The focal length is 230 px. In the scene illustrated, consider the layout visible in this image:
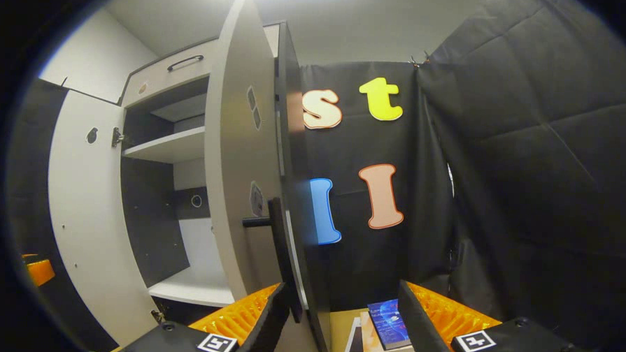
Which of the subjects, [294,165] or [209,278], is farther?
[209,278]

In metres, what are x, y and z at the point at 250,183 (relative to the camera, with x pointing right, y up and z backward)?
(-0.068, -0.008, -0.234)

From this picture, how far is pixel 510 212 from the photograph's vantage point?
51.4 centimetres

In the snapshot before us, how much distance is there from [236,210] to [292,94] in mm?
401

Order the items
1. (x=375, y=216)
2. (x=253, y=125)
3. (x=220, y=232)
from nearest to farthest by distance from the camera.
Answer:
(x=220, y=232), (x=253, y=125), (x=375, y=216)

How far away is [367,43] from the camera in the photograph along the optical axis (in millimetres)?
1126

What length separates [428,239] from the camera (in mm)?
879

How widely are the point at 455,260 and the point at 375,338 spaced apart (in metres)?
0.560

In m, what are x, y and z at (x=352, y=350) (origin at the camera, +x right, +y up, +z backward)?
(0.096, -0.596, -0.476)

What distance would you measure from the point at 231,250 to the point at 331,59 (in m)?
1.252

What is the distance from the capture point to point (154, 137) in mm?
648

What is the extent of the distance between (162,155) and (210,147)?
56.1 centimetres

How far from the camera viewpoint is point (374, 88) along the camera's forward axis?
103.6 cm

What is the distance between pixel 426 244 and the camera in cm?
88.0

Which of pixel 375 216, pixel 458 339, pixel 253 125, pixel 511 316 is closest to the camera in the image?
pixel 458 339

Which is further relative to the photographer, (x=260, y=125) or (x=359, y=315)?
(x=359, y=315)

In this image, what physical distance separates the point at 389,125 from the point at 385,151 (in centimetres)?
15.4

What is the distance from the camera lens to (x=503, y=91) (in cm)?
47.0

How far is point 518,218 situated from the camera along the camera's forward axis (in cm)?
47.0

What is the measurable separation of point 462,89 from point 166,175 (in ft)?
3.919

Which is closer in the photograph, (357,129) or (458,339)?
(458,339)

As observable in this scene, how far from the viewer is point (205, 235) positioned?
0.731 meters

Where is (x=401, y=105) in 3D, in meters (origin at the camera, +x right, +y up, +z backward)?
(0.427, 0.408, -1.016)
